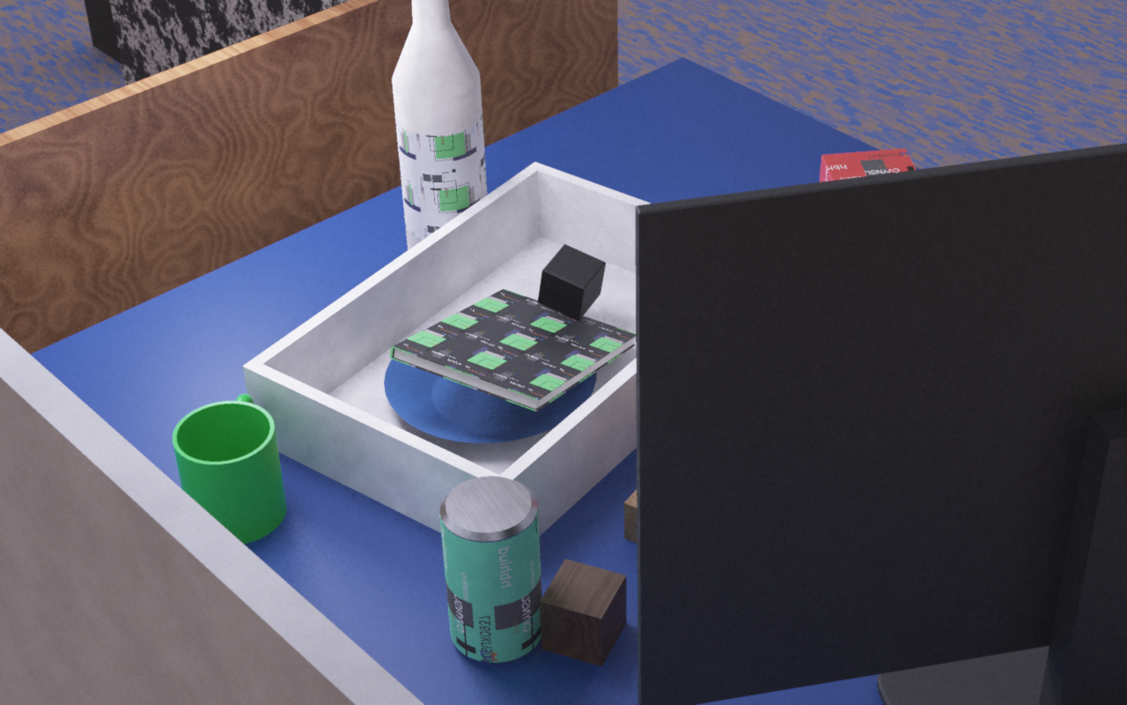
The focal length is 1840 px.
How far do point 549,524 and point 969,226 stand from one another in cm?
53.4

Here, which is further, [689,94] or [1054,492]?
[689,94]

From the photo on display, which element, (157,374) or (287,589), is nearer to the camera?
(287,589)

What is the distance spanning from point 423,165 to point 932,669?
2.091 ft

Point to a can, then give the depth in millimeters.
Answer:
(492, 568), 1230 millimeters

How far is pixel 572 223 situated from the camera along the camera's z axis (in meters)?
1.688

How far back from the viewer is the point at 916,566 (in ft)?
3.591

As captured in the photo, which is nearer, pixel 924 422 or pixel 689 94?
pixel 924 422

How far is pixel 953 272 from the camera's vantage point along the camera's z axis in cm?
97.1

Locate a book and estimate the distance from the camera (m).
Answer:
(514, 349), 1.480 m

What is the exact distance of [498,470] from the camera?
1453mm

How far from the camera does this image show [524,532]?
122.5cm

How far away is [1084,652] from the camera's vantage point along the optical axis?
3.703 feet

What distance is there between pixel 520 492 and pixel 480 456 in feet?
0.731

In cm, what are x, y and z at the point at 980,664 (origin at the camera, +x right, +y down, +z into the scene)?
(28.5, 21.3, 126.1)

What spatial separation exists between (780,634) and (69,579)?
1.367ft

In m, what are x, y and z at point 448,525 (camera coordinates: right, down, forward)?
(-0.076, 0.115, 1.227)

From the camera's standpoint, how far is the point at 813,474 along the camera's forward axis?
3.398 ft

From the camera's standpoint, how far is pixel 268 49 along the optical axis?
5.842 ft
